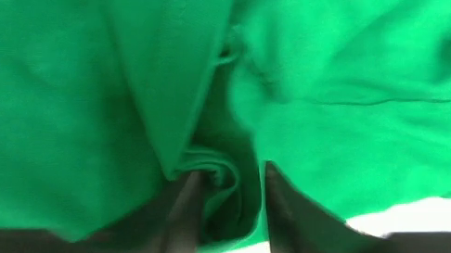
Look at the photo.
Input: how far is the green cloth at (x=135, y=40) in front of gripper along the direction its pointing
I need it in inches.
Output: 0.9 inches
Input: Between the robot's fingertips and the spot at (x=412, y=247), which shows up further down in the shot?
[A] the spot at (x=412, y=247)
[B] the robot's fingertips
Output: A
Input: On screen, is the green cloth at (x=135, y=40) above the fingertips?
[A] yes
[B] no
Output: A
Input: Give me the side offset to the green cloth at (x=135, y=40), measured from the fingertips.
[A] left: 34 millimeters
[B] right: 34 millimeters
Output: A
